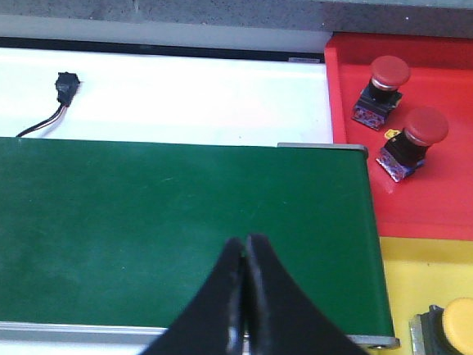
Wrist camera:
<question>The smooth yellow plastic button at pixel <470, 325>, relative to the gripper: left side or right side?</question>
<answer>Right.</answer>
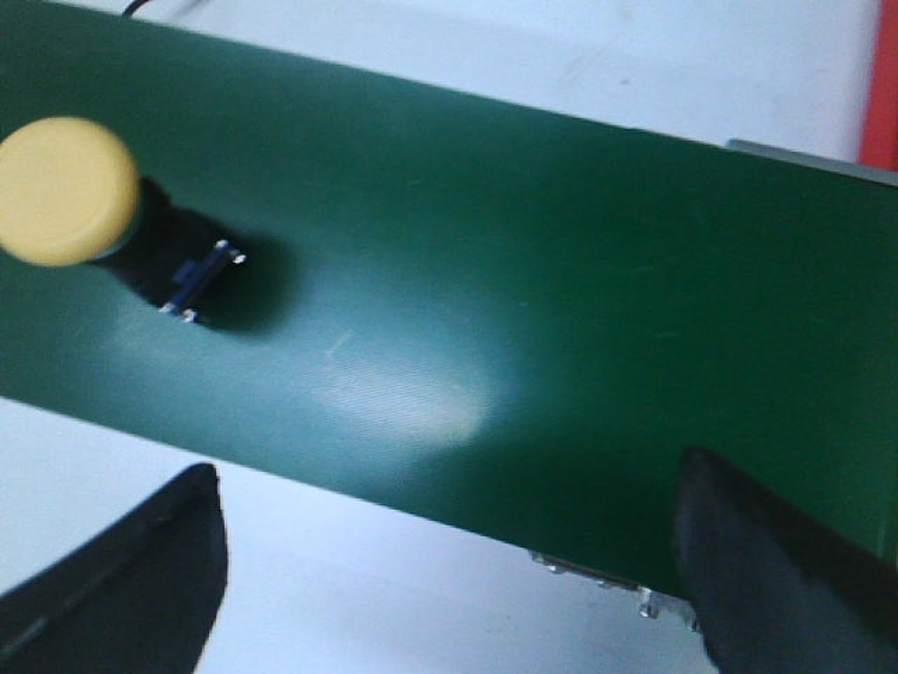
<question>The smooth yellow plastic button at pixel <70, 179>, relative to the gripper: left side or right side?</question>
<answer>Left.</answer>
